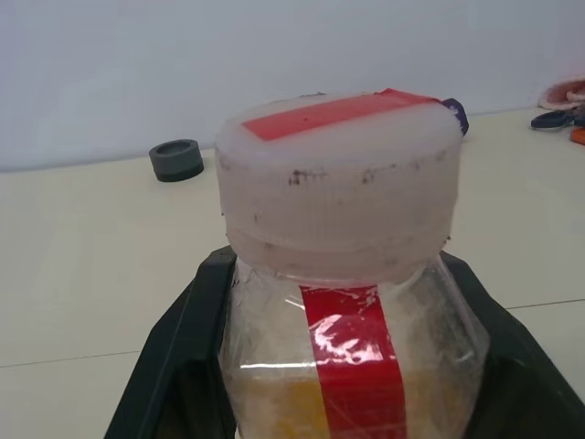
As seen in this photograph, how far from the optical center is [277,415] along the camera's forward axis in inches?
2.45

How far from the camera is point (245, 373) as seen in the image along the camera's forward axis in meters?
0.06

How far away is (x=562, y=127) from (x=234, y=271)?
1.821ft

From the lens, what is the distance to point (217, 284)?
2.78 inches

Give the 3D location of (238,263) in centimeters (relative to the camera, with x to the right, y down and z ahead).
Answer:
(-1.1, 0.9, 7.3)

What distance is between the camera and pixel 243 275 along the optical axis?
71 mm

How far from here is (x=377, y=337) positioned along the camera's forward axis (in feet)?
0.20

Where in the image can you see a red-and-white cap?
(338,175)

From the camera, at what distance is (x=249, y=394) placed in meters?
0.06

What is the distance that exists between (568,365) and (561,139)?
1.177 ft

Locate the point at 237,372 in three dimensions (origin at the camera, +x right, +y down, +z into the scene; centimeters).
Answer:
(-1.0, 2.6, 6.1)

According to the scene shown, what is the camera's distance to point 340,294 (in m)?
0.06

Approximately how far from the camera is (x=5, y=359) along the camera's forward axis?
0.24 m
